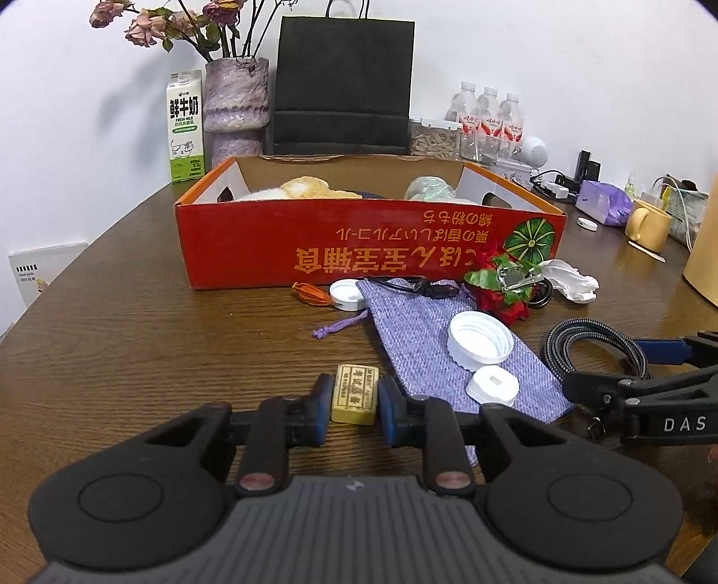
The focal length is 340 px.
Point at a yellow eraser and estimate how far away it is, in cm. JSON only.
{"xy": [355, 395], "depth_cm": 15.5}
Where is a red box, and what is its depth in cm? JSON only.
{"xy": [368, 243], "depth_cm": 24.2}
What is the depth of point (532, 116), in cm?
67.5
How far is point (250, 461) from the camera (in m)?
0.066
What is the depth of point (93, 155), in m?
0.589
